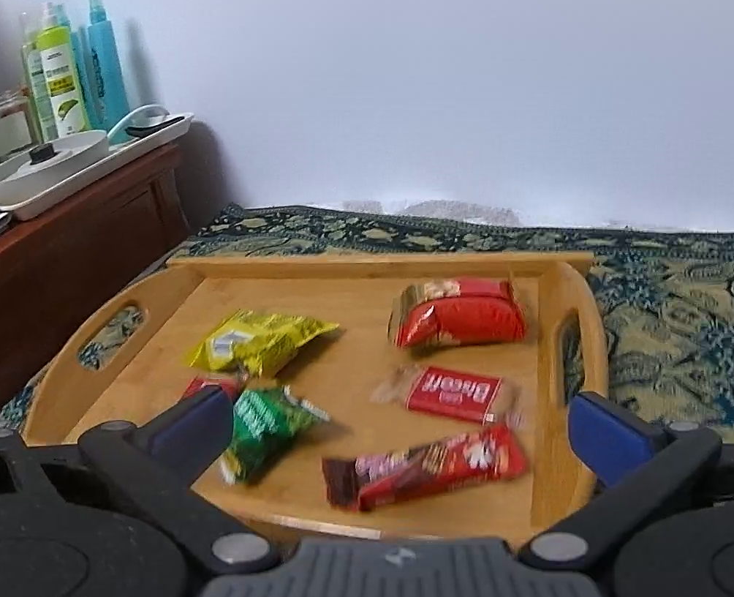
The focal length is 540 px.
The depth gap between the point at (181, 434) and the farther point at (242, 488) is 17 centimetres.
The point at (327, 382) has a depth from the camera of 34 centimetres.
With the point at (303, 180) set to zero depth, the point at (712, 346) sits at -36 centimetres.
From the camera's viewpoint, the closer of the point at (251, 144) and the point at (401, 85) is the point at (401, 85).
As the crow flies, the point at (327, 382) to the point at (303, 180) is 39 centimetres.
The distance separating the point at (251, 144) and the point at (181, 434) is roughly 62 centimetres.
